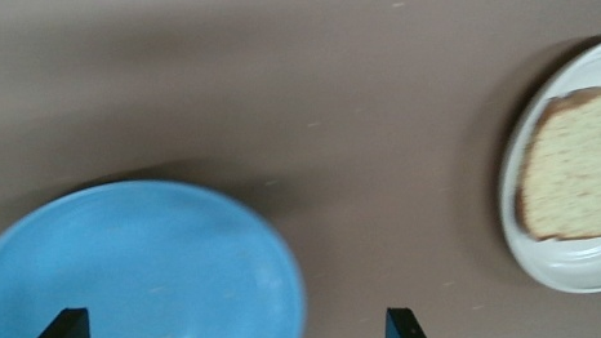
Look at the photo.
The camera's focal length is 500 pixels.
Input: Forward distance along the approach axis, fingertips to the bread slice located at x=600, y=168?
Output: Approx. 19.4 centimetres.
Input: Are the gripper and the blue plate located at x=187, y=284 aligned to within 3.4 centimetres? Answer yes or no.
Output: No.
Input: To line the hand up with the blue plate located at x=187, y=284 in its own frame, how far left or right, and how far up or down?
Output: Left: 4.3 centimetres; down: 5.0 centimetres.
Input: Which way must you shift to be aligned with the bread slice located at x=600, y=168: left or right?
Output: Right.
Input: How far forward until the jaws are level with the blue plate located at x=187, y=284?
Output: Approx. 15.0 centimetres.
